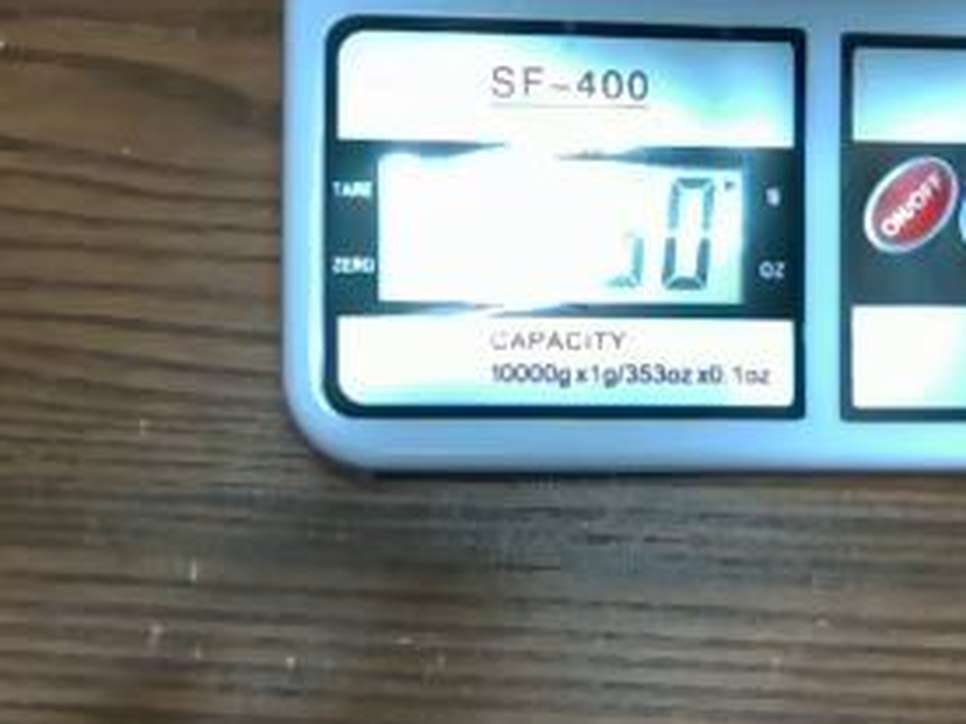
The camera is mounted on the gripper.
On the screen, to get to the display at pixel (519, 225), which vertical direction does the scale at pixel (799, 103) need to take? -> down
Does the display exceed the width that fits between gripper fingers opened to 5 cm? -> no
From the viewpoint of the camera, is the scale at pixel (799, 103) to the right or left of the display? -> right
